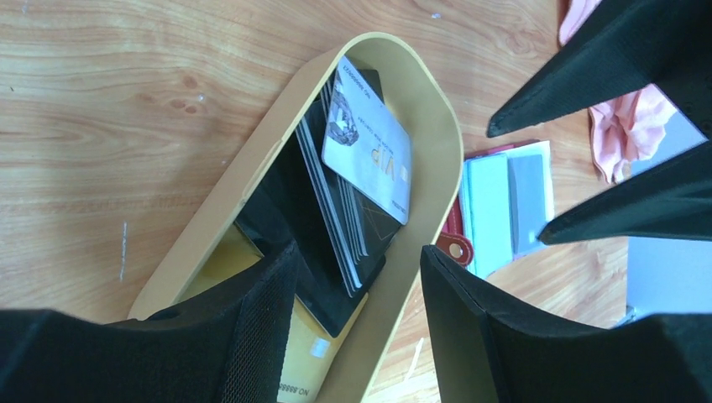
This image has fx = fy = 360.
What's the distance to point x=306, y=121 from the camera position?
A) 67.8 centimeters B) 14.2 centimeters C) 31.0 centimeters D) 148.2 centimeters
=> B) 14.2 centimeters
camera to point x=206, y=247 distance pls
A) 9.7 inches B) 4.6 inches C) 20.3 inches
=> B) 4.6 inches
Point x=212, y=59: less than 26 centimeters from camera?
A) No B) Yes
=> B) Yes
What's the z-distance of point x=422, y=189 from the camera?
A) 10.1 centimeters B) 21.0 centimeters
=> B) 21.0 centimeters
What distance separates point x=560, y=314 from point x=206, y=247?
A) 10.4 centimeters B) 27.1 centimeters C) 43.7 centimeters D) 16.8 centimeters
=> C) 43.7 centimeters
